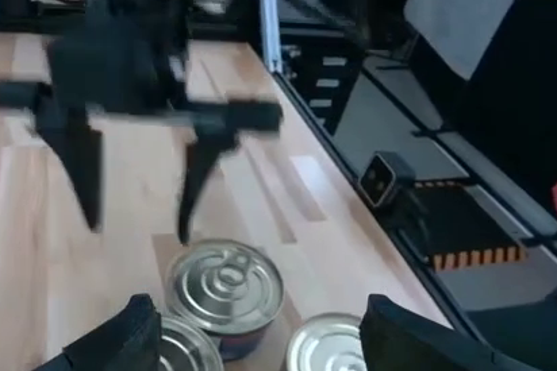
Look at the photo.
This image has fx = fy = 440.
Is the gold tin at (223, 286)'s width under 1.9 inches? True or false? False
